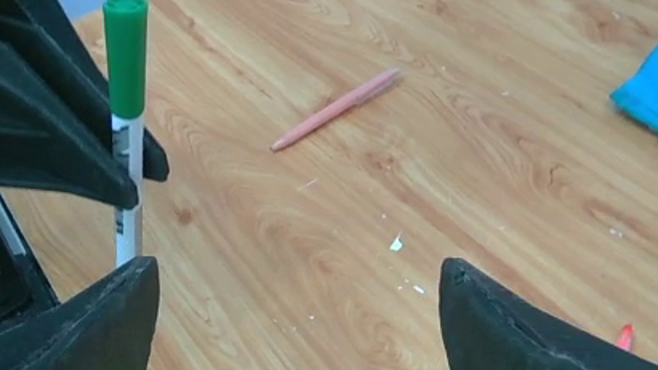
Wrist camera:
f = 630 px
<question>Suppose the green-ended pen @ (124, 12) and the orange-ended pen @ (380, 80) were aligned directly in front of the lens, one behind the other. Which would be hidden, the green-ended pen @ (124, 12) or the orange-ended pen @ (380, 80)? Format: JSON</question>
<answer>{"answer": "the orange-ended pen"}</answer>
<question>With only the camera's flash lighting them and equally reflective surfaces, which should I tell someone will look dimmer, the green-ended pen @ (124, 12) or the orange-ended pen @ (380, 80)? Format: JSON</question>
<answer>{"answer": "the orange-ended pen"}</answer>
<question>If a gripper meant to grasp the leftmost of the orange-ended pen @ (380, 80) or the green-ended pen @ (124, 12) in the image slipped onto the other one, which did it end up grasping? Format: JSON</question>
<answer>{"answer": "the orange-ended pen"}</answer>
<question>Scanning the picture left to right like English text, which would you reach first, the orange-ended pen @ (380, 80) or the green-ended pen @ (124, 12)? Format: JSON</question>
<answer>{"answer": "the green-ended pen"}</answer>
